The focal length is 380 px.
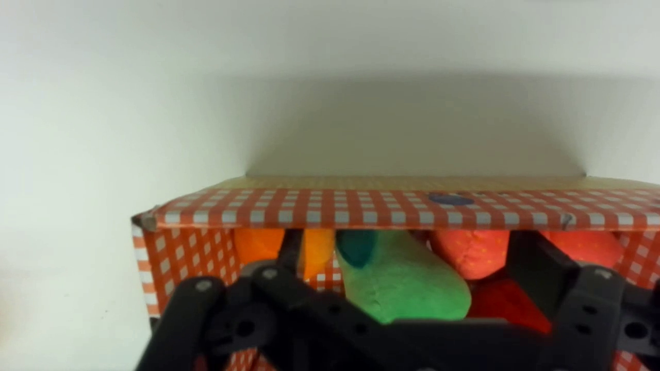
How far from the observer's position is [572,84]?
216 mm

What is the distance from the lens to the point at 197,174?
0.238 metres

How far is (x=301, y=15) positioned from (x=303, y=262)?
13.3 centimetres

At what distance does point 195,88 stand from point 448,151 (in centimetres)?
15.5

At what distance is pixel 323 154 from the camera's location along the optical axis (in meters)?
0.233

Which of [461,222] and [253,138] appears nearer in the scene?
[461,222]

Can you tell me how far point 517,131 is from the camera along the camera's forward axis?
22.7 cm

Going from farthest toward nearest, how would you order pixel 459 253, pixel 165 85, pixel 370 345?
pixel 165 85
pixel 459 253
pixel 370 345

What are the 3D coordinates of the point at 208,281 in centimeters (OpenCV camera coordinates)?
(-3.6, 2.7, 10.9)

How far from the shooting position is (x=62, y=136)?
0.229 meters

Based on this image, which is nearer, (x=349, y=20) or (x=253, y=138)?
(x=349, y=20)

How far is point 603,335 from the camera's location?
0.274ft

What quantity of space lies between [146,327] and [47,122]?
0.160 metres

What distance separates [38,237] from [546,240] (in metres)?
0.302

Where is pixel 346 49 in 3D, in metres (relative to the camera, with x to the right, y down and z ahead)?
(0.008, -0.076, 0.209)

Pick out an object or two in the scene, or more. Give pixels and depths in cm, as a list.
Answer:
- green toy (408, 288): 18.0 cm

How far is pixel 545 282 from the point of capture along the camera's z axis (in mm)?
131

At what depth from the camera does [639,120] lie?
224mm
